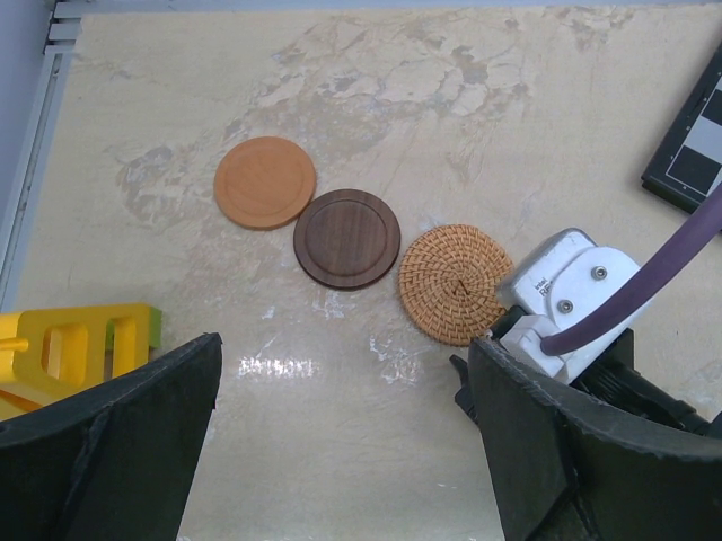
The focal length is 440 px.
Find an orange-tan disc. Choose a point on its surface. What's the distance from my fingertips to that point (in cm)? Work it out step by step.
Where the fingertips would meet: pixel (343, 346), depth ≈ 14.8 cm
Orange-tan disc: pixel (264, 186), depth ≈ 38.3 cm
Ahead = object depth - fingertip depth = 38.3 - 14.8 = 23.5 cm
Right of the fingertips ≈ -8.2 cm
Down from the fingertips ≈ -10.1 cm
Distance = √(ahead² + right² + down²) = √(23.5² + (-8.2)² + (-10.1)²) = 26.9 cm
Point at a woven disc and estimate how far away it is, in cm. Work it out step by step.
Location: (452, 271)
Opposite edges: (414, 321), (495, 241)
Apparent size = √((495 - 414)² + (321 - 241)²) = 114 px
Actual size ≈ 9.8 cm
Distance = focal length × actual size / apparent size = 440 × 9.8 / 114 = 37.8 cm
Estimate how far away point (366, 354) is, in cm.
34.6
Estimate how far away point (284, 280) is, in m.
0.36
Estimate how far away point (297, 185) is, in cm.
38.3
